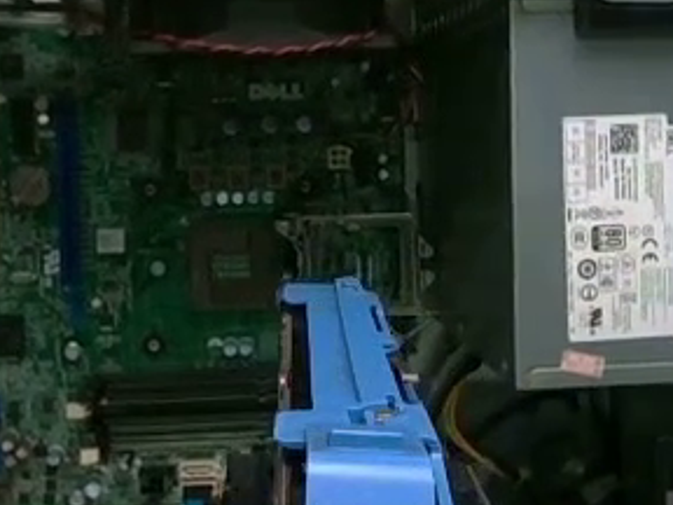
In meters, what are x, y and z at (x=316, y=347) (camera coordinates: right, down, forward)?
(-0.004, 0.020, 0.202)

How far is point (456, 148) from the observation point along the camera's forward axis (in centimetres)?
38.6

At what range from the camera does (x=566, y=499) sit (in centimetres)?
48.8

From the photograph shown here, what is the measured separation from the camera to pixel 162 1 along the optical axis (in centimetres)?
29.6

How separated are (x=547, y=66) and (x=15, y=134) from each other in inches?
9.85

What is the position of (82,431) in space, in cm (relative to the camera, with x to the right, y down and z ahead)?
(-12.2, 8.5, 45.2)

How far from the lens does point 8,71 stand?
42.4 centimetres

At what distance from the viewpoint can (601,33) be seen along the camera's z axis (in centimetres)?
31.4

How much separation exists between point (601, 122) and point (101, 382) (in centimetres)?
26.3

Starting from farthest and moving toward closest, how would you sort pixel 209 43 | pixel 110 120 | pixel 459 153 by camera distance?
pixel 110 120
pixel 459 153
pixel 209 43

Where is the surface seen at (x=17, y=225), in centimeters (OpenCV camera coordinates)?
(-15.1, -1.3, 43.4)

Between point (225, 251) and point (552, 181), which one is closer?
point (552, 181)

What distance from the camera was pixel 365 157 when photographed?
17.74 inches

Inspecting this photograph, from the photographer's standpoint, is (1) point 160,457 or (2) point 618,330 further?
(1) point 160,457

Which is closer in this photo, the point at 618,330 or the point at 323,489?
the point at 323,489

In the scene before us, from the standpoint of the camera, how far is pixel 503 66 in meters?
0.319

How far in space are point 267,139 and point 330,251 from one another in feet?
0.205

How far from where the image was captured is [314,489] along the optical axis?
0.124 metres

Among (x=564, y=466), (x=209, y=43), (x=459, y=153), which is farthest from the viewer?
(x=564, y=466)

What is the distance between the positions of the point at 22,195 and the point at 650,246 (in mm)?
276

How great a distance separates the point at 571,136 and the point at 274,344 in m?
0.198

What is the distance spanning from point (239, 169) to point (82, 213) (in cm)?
7.8

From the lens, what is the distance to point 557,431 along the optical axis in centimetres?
49.2
